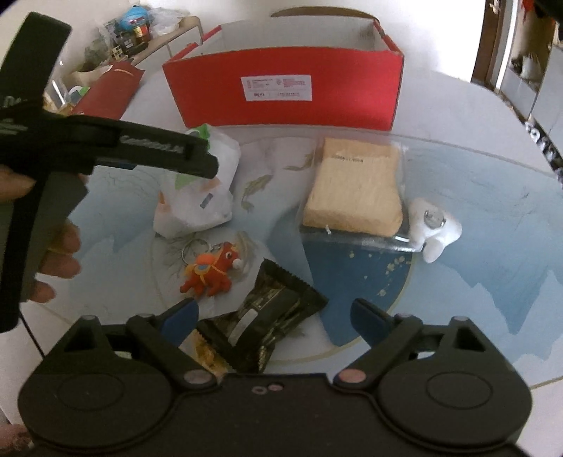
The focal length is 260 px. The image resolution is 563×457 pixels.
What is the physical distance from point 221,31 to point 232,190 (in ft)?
1.133

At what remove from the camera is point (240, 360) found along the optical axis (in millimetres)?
151

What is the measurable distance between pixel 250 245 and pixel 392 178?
0.453 feet

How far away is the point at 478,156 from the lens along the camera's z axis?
251 millimetres

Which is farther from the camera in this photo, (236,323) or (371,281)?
(371,281)

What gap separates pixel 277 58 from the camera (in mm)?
226

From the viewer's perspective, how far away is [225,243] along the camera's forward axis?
217 mm

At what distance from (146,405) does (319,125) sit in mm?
324

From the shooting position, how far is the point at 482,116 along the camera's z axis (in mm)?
298

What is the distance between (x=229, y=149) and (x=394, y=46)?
8.82 inches

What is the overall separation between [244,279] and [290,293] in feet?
0.168

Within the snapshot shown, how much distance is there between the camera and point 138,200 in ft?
0.899

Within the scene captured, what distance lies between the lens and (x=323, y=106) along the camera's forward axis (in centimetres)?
27.4

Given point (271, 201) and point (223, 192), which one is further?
point (271, 201)

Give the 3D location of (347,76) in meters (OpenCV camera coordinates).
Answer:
(0.077, -0.173, 0.231)

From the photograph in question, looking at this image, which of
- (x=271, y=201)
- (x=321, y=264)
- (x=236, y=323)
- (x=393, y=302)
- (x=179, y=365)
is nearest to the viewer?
(x=179, y=365)

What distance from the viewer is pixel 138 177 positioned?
297 millimetres

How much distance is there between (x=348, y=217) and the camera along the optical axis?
201mm

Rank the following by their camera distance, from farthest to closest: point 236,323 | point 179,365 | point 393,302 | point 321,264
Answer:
point 321,264
point 393,302
point 236,323
point 179,365

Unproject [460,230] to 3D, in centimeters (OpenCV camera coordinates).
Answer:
(15.7, -0.8, 18.3)

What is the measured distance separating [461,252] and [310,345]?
0.513 feet

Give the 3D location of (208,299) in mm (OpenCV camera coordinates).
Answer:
(-53, 47, 200)

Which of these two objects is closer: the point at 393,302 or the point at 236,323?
the point at 236,323
